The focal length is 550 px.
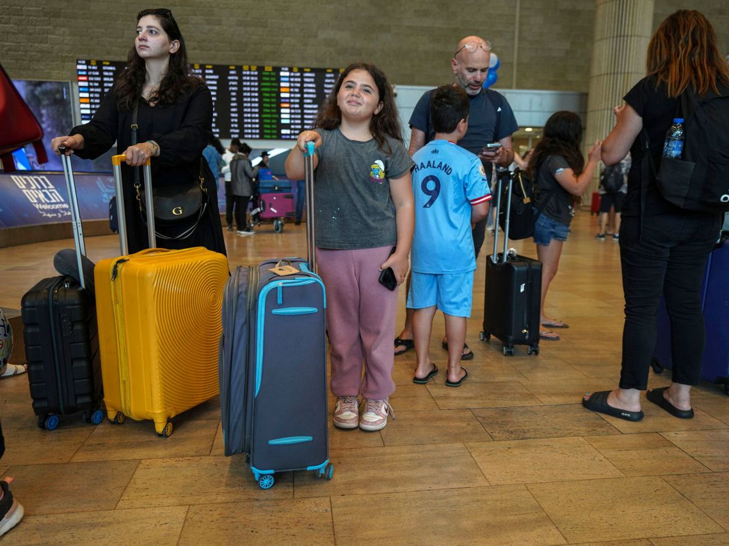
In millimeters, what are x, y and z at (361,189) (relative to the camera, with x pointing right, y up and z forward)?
(-12, 317, 2078)

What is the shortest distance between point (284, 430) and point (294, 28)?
15.3m

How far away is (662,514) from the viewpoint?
168 centimetres

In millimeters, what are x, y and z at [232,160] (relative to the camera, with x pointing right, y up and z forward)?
(-2427, 2079, 10046)

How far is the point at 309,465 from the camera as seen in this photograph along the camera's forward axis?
70.3 inches

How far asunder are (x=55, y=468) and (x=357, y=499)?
1.07m

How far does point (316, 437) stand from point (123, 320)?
88 cm

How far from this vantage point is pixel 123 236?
217cm

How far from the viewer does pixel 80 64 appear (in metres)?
11.7

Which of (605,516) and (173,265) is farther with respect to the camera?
(173,265)

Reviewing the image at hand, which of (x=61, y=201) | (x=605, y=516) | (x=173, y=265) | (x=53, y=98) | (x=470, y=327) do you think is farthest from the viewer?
(x=53, y=98)

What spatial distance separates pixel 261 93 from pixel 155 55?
11.3m

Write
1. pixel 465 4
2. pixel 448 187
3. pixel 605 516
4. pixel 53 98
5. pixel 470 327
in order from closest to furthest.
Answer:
pixel 605 516, pixel 448 187, pixel 470 327, pixel 53 98, pixel 465 4

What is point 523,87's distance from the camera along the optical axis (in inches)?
669

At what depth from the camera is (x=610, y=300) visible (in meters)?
4.80

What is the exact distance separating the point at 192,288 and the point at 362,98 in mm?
973

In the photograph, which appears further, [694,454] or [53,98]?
[53,98]

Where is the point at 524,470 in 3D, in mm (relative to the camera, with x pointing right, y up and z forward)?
(562, -694, 1937)

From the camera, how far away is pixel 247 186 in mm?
9957

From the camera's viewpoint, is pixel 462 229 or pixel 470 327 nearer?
pixel 462 229

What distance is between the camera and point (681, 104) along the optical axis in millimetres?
2117

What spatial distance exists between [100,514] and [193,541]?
1.14ft

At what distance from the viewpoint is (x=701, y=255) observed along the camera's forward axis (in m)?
2.27
